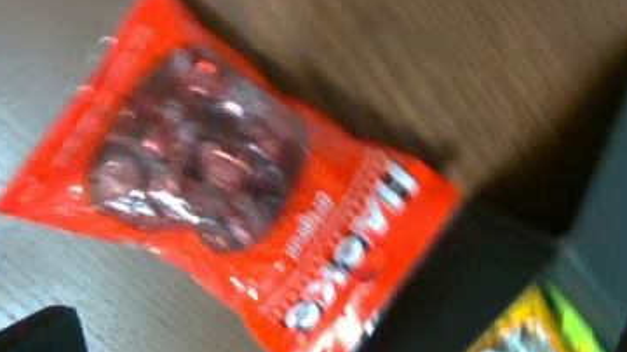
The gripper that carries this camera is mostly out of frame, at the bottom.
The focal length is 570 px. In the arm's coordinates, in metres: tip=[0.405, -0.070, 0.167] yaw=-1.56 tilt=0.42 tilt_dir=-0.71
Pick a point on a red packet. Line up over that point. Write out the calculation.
Red packet: at (188, 166)
Spot straight below the gripper: (243, 174)
Gap right in the picture ≈ -0.022 m
Gap up in the picture ≈ 0.003 m
Picture right, in the arm's axes = (cos(yaw), sin(yaw)) = (cos(-1.56), sin(-1.56)) = (0.011, -1.000)
Picture up, in the arm's axes = (-sin(yaw), cos(yaw)) = (1.000, 0.011)
Move = gap right · picture right + gap up · picture up = -0.022 · (0.011, -1.000) + 0.003 · (1.000, 0.011) = (0.003, 0.022) m
New position = tip + move = (0.405, -0.070) + (0.003, 0.022) = (0.408, -0.048) m
Distance to move = √(0.003² + 0.022²) = 0.022 m
Already lined up (within 0.02 m)? 0.022 ≥ 0.02, so no
